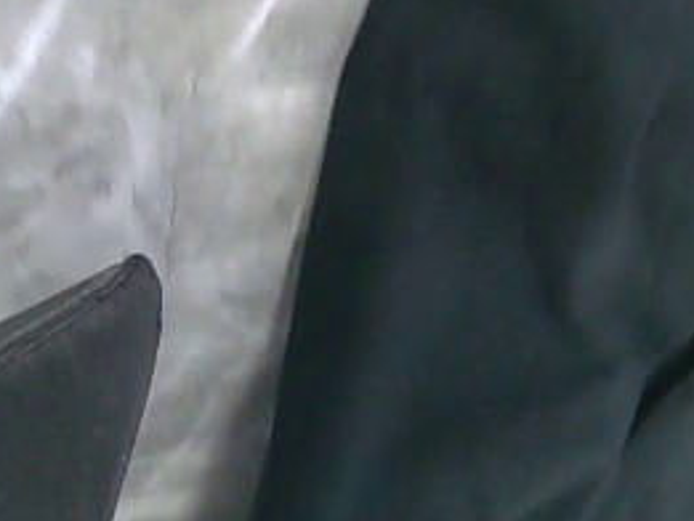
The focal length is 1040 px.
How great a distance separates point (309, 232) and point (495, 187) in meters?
0.041

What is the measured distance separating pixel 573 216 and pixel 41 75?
4.50 inches

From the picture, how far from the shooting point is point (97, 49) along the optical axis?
172 millimetres

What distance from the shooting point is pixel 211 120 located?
18.5 cm

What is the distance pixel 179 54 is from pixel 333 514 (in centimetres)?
10.4

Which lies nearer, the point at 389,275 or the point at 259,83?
the point at 259,83

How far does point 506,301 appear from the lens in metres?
0.229

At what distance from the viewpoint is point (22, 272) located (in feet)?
0.607

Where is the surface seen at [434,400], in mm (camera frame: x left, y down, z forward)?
(-20, 30, 232)

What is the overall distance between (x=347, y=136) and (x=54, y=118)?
0.170 feet

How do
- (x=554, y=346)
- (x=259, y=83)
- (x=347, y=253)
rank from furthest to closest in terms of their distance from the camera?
1. (x=554, y=346)
2. (x=347, y=253)
3. (x=259, y=83)

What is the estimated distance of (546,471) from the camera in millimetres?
253

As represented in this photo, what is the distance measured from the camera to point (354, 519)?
23.1 cm

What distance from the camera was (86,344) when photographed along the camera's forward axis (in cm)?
13.0

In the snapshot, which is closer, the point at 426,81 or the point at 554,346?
the point at 426,81

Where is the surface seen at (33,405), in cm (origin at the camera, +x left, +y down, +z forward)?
(3.3, 1.5, 11.8)

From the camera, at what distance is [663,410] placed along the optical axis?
265 millimetres

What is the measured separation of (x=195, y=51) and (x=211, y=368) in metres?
0.064

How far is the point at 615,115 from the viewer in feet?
0.718

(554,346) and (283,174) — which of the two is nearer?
(283,174)

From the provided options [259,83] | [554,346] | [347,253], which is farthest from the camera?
[554,346]

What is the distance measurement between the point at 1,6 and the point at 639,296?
0.509ft

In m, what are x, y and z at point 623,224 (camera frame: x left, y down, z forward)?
(-0.064, -0.008, 0.234)
